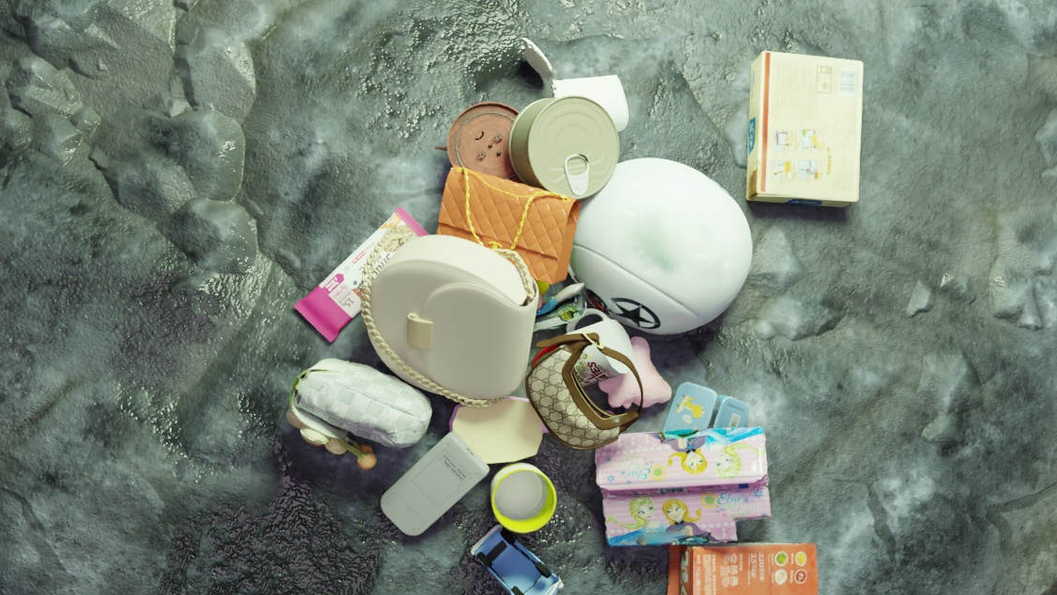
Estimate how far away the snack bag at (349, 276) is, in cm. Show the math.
Edges: (416, 221), (312, 326)
Real size: about 20.0 cm
Size in the image = sqrt((416 - 312)^2 + (326 - 221)^2) = 148 px
Focal length: about 870 px
Distance from the camera = focal length * real size / size in the image = 870 * 20.0 / 148 = 117.6 cm
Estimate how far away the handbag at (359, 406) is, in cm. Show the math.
Edges: (293, 382), (417, 441)
Real size: about 17.8 cm
Size in the image = sqrt((417 - 293)^2 + (441 - 382)^2) = 137 px
Distance from the camera = focal length * real size / size in the image = 870 * 17.8 / 137 = 113.0 cm
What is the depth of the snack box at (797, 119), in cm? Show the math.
Edges: (804, 54), (804, 204)
Real size: about 21.6 cm
Size in the image = 204 - 54 = 150 px
Distance from the camera = focal length * real size / size in the image = 870 * 21.6 / 150 = 125.3 cm
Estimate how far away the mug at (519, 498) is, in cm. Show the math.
Edges: (521, 462), (521, 533)
Real size: about 9.5 cm
Size in the image = 533 - 462 = 71 px
Distance from the camera = focal length * real size / size in the image = 870 * 9.5 / 71 = 116.4 cm
